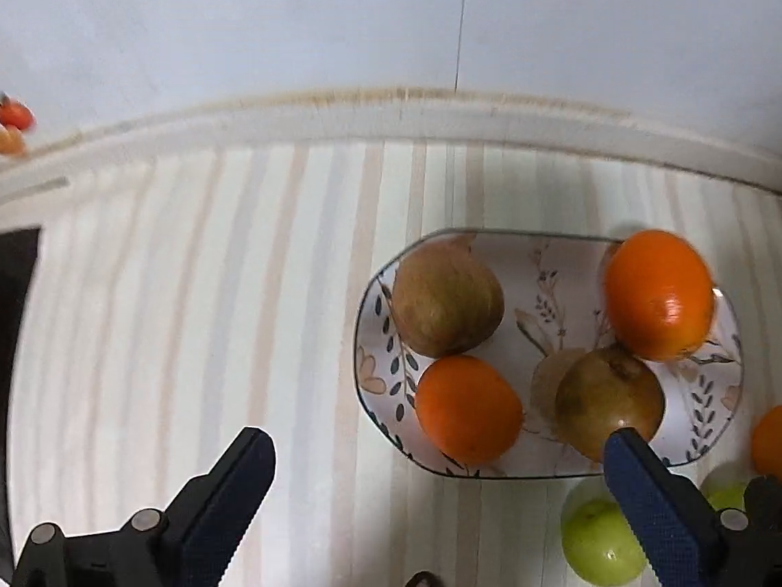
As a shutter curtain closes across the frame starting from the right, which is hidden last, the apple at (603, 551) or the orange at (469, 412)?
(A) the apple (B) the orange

B

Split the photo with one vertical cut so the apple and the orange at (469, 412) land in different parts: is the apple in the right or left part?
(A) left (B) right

B

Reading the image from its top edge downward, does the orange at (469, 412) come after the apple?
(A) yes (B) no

B

